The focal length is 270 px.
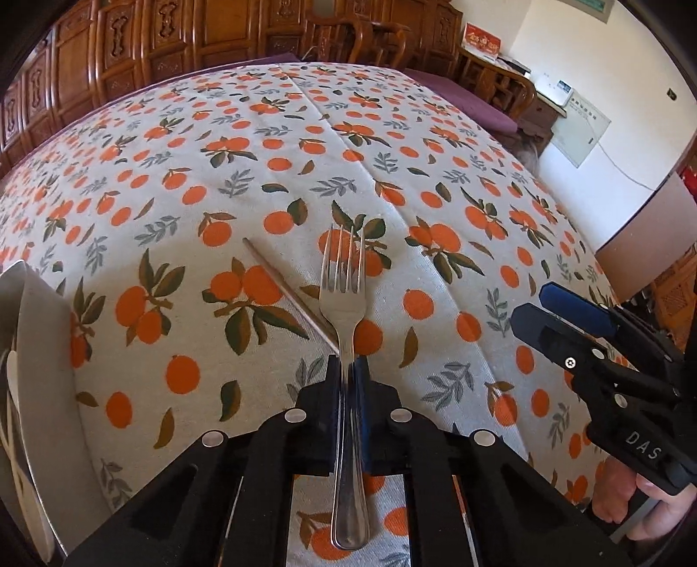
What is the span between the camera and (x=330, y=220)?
0.182 metres

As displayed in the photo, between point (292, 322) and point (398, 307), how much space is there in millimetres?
62

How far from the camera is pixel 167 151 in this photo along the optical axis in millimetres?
197

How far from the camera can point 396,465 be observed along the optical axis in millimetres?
66

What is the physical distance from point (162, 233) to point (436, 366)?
0.201m

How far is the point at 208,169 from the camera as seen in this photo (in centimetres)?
19.0

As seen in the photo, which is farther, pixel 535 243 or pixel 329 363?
pixel 535 243

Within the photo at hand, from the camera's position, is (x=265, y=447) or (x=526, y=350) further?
(x=526, y=350)

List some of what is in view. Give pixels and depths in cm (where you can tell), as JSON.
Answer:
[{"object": "grey box-shaped holder", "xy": [39, 348]}, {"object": "thin brown wooden chopstick", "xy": [289, 295], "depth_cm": 14.9}, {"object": "shiny silver metal fork", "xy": [344, 306], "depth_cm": 15.1}]

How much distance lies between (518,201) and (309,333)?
284mm

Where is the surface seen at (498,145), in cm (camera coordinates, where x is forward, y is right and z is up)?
(33.9, 24.7, 25.0)

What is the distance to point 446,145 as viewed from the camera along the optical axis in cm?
28.2

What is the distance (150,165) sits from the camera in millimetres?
184

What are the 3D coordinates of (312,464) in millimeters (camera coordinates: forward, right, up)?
(68, -11, -50)

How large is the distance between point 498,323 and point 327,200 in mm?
153

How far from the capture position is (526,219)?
0.242 metres

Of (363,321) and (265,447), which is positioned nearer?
(265,447)

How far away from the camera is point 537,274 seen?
20.2 cm
